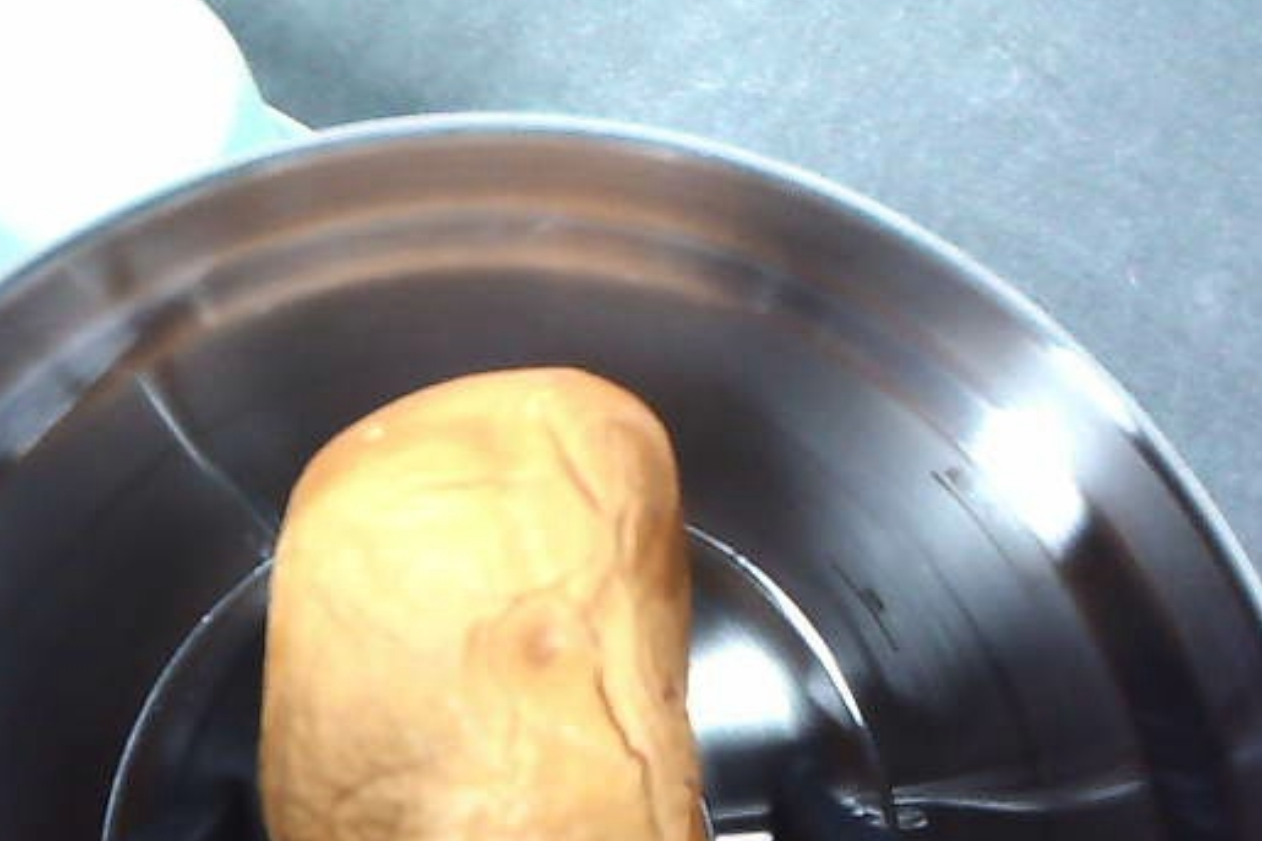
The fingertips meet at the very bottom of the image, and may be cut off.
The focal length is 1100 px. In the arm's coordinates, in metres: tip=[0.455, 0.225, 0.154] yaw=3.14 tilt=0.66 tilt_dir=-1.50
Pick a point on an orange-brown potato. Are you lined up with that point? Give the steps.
Orange-brown potato: at (488, 746)
Going straight down, the gripper lands at: (515, 811)
Gap right in the image ≈ -0.002 m
Gap up in the image ≈ 0.003 m
Image right, in the arm's axes = (cos(yaw), sin(yaw)) = (cos(3.14), sin(3.14)) = (-1.000, 0.002)
Image up, in the arm's axes = (-sin(yaw), cos(yaw)) = (-0.002, -1.000)
Move = gap right × image right + gap up × image up = -0.002 × (-1.000, 0.002) + 0.003 × (-0.002, -1.000) = (0.002, -0.003) m
New position = tip + move = (0.455, 0.225) + (0.002, -0.003) = (0.457, 0.222) m
Distance to move = √(0.002² + (-0.003)²) = 0.004 m
Lined up (within 0.02 m)? 0.004 < 0.02, so yes
